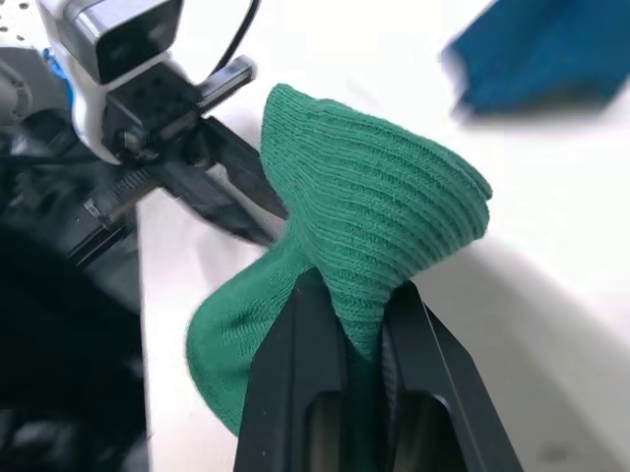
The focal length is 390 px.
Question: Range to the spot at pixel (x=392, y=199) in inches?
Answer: 2.6in.

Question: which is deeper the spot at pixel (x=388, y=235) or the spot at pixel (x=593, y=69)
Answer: The spot at pixel (x=593, y=69).

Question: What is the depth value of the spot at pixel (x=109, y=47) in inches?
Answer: 6.1in.

